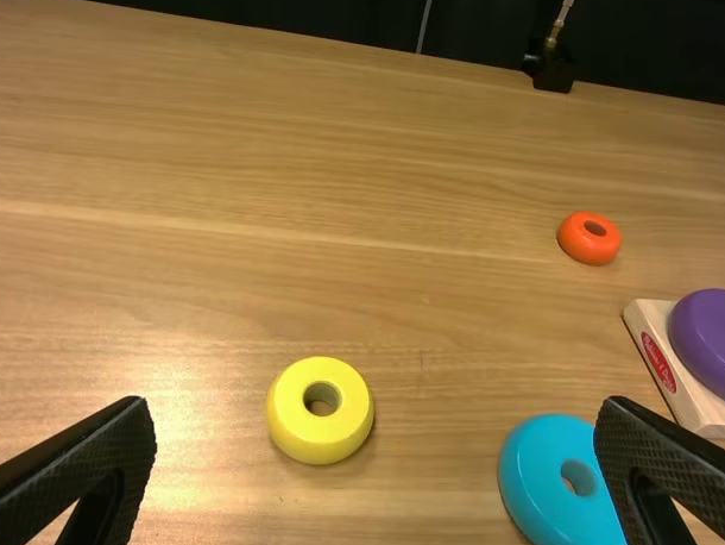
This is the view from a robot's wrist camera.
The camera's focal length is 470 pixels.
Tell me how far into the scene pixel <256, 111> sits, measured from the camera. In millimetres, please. 407 mm from the camera.
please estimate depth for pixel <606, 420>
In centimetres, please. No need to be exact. Somewhere near 8 cm.
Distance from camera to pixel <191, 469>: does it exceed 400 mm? no
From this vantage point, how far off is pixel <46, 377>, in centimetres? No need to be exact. The camera is 21 cm from pixel <46, 377>.
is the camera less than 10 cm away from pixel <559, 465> no
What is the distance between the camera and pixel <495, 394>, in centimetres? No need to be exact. The depth is 24 cm.
